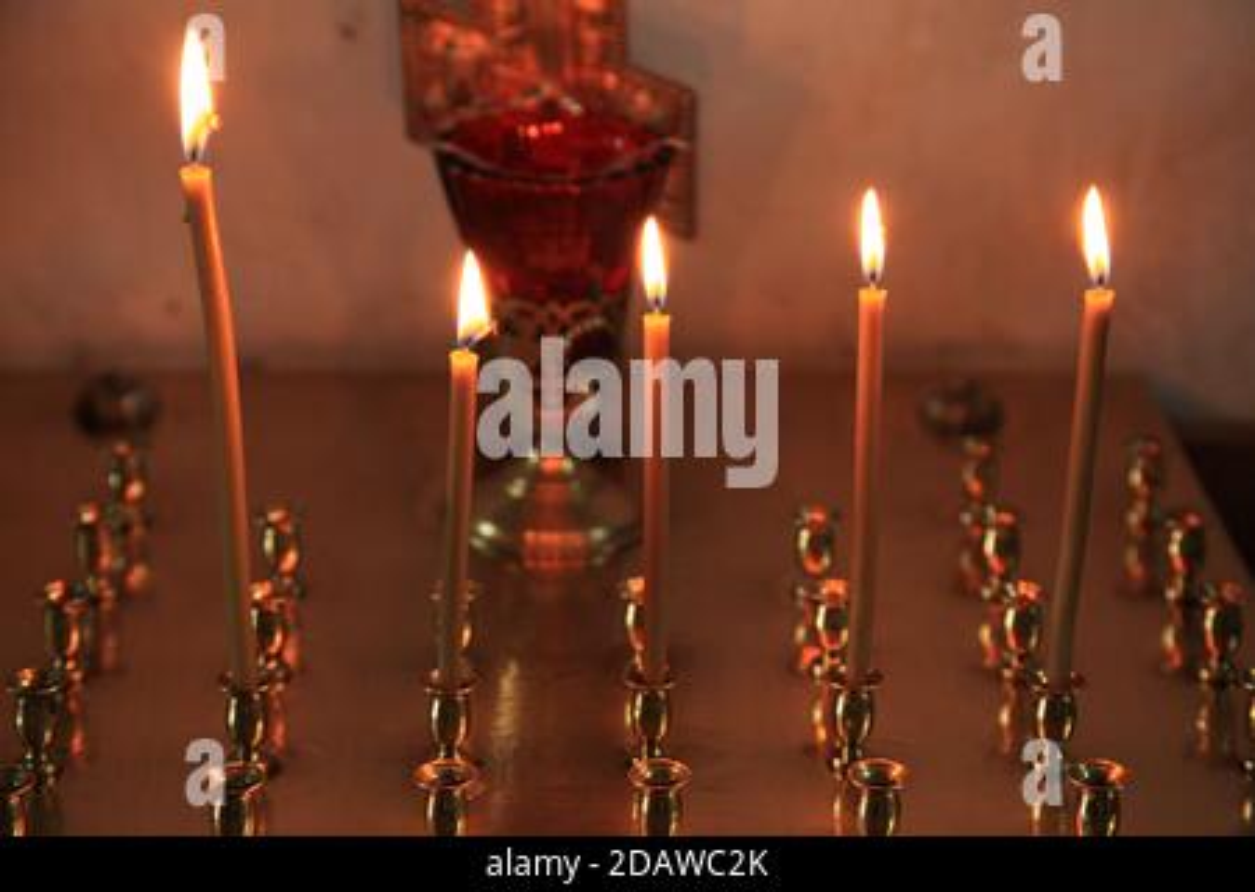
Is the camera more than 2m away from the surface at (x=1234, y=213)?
Nope
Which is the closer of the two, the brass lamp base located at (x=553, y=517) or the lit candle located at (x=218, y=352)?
The lit candle
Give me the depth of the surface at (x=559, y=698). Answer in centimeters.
121cm
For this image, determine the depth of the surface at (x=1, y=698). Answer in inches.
47in
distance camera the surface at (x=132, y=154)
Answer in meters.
1.45m
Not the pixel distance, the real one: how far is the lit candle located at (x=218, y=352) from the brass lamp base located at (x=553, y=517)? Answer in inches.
10in
